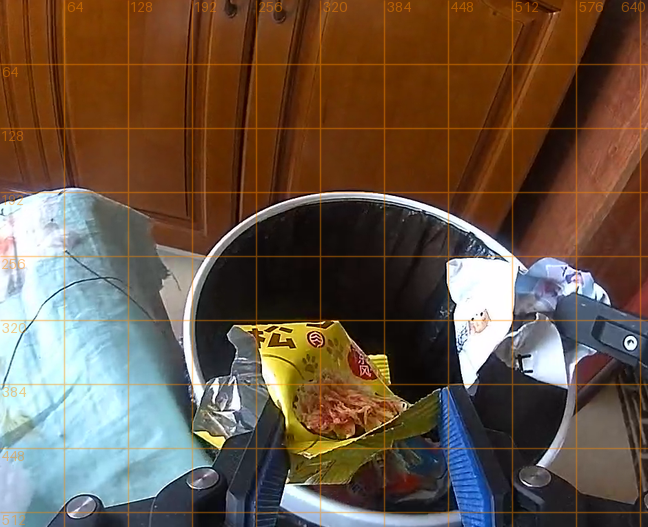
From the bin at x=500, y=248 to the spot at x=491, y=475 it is 20.7 cm.
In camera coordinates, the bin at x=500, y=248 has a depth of 25.5 cm.
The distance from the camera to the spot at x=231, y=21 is 52.5 cm.
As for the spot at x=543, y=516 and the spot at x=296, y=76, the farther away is the spot at x=296, y=76.
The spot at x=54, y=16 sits 53.0 cm from the camera.
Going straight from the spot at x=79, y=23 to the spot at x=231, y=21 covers 28.0 cm.
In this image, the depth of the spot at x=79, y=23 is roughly 54.0 cm.
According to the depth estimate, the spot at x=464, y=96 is 55.8 cm from the camera.
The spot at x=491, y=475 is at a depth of 7.1 cm.
